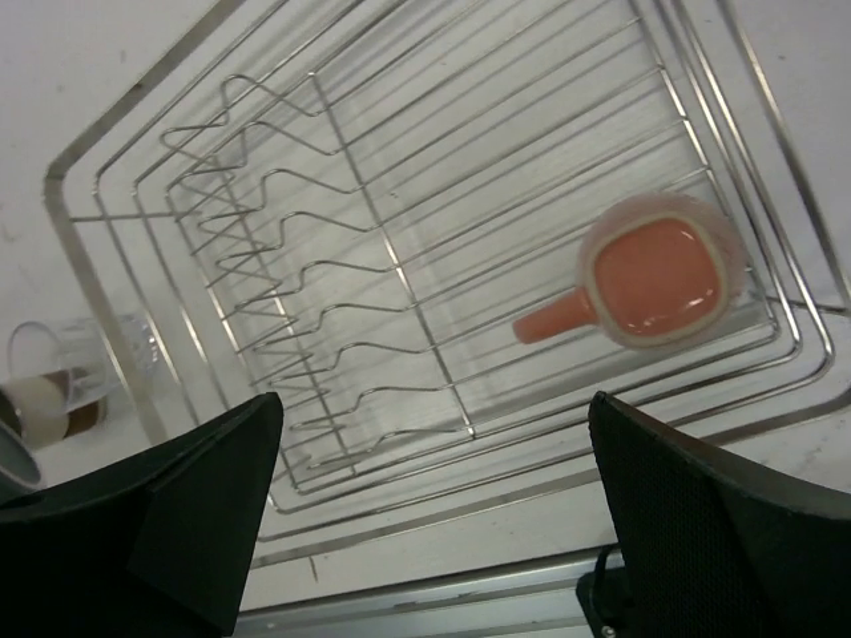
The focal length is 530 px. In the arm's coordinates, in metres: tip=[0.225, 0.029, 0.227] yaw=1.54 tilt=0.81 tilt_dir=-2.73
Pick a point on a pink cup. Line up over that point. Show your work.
Pink cup: at (660, 273)
Where the gripper would land: (533, 328)
Error right in the image: about 0.056 m
Error up in the image: about 0.030 m
Image right, in the arm's axes = (cos(yaw), sin(yaw)) = (cos(1.54), sin(1.54)) = (0.031, 1.000)
Image up, in the arm's axes = (-sin(yaw), cos(yaw)) = (-1.000, 0.031)
Move = error right * image right + error up * image up = 0.056 * (0.031, 1.000) + 0.030 * (-1.000, 0.031) = (-0.028, 0.057) m
Target = tip + move = (0.225, 0.029) + (-0.028, 0.057) = (0.197, 0.086) m
Distance to move = sqrt((-0.028)^2 + 0.057^2) = 0.064 m
Lined up before the move (within 0.02 m)? 0.064 >= 0.02, so no
